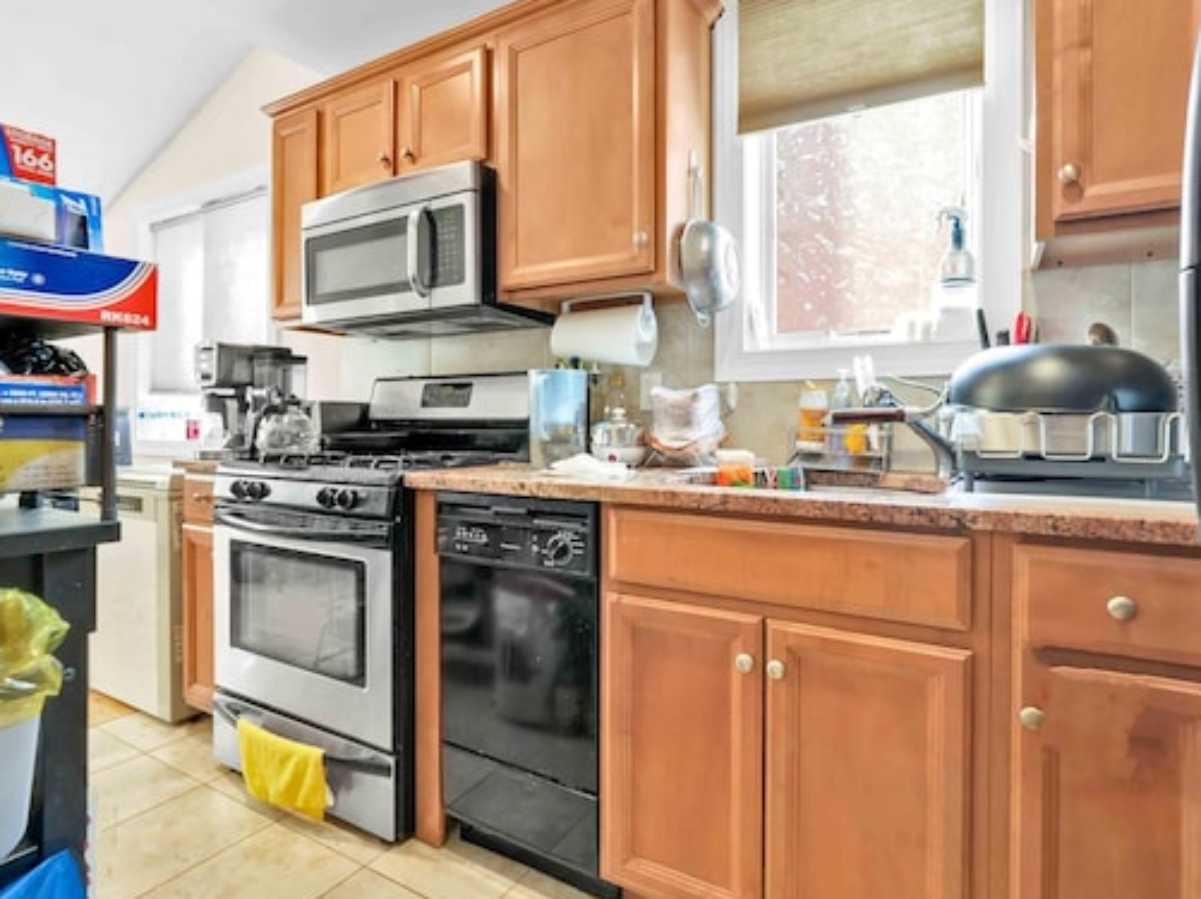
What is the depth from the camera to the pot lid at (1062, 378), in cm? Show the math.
Opposite edges: (948, 384), (1174, 384)
Real size across the view ≈ 26.6 cm
Apparent size = 1174 - 948 = 226 px
Focal length ≈ 640 px
Depth = focal length × real size / apparent size = 640 × 26.6 / 226 = 75.3 cm
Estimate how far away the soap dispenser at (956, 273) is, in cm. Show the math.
Opposite edges: (957, 206), (956, 339)
Real size across the view ≈ 34.8 cm
Apparent size = √((957 - 956)² + (339 - 206)²) = 133 px
Depth = focal length × real size / apparent size = 640 × 34.8 / 133 = 167.5 cm
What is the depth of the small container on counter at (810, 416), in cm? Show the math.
Opposite edges: (814, 382), (810, 451)
Real size across the view ≈ 18.1 cm
Apparent size = √((814 - 810)² + (451 - 382)²) = 69 px
Depth = focal length × real size / apparent size = 640 × 18.1 / 69 = 167.9 cm
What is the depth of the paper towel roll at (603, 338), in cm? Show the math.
Opposite edges: (549, 334), (658, 334)
Real size across the view ≈ 33.7 cm
Apparent size = 658 - 549 = 109 px
Depth = focal length × real size / apparent size = 640 × 33.7 / 109 = 197.9 cm
